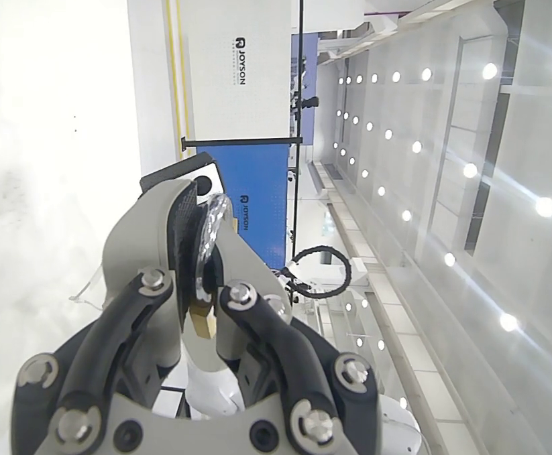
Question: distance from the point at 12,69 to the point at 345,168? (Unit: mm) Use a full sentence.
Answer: Taking depth into account, the point at 12,69 and the point at 345,168 are 7745 mm apart.

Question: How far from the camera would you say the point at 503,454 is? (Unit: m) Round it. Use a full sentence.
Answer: From the viewpoint of this photo, the point at 503,454 is 4.77 m away.

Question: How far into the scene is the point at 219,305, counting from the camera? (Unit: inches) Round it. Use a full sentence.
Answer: The distance from the camera to the point at 219,305 is 3 in.

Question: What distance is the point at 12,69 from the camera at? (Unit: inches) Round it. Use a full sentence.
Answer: From the viewpoint of this photo, the point at 12,69 is 11 in away.

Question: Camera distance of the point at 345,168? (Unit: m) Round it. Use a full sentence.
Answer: The point at 345,168 sits 7.72 m from the camera.

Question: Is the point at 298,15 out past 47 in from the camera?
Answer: yes

